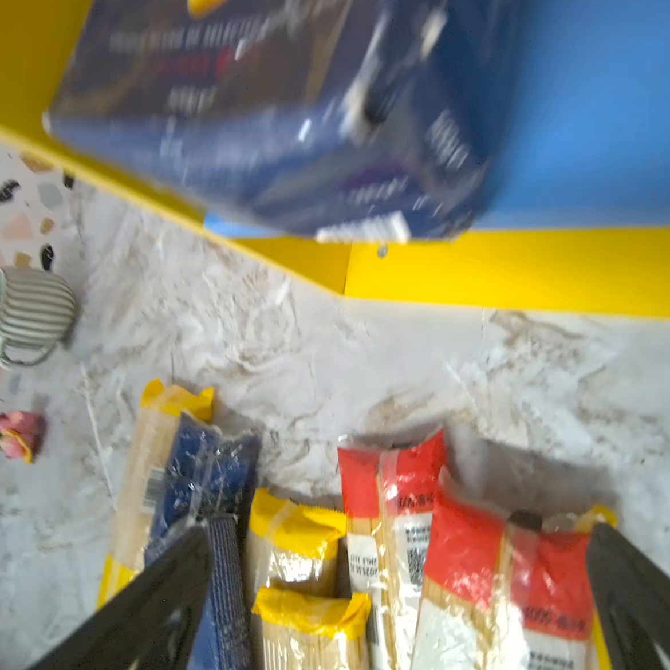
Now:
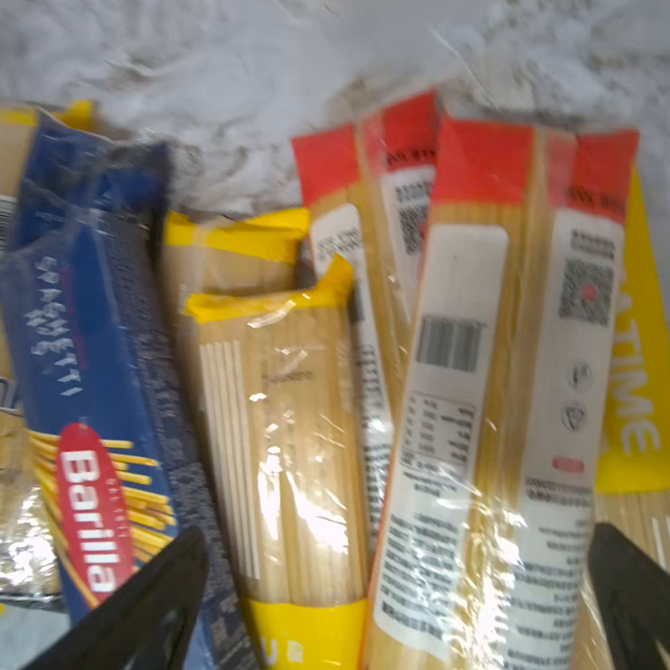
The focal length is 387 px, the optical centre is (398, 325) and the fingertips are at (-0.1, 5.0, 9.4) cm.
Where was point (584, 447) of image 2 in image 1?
out of view
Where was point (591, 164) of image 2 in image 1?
[548, 581]
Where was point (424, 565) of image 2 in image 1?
out of view
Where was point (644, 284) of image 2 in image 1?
out of view
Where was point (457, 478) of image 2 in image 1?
out of view
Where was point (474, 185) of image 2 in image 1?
[454, 574]
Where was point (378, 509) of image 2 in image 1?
out of view
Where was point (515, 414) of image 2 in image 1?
out of view
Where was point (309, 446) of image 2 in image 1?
out of view
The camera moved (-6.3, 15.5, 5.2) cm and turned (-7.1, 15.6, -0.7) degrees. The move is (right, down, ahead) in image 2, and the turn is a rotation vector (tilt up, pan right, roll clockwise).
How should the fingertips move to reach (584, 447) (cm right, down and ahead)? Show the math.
Same point in image 1: out of view, so can't triangulate
Depth by eye ≈ 15.2 cm
Right of the camera ≈ 7.3 cm
Down from the camera ≈ 4.5 cm
Offset = (right, down, depth) − fingertips = (7.3, 4.5, 15.2) − (-0.1, 5.0, 9.4) = (7.4, -0.5, 5.8) cm
Between the fingers? no
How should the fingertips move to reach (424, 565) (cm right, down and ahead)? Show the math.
Same point in image 1: out of view, so can't triangulate
Depth by eye ≈ 15.5 cm
Right of the camera ≈ 1.0 cm
Down from the camera ≈ 9.0 cm
Offset = (right, down, depth) − fingertips = (1.0, 9.0, 15.5) − (-0.1, 5.0, 9.4) = (1.1, 4.0, 6.1) cm
Between the fingers? no
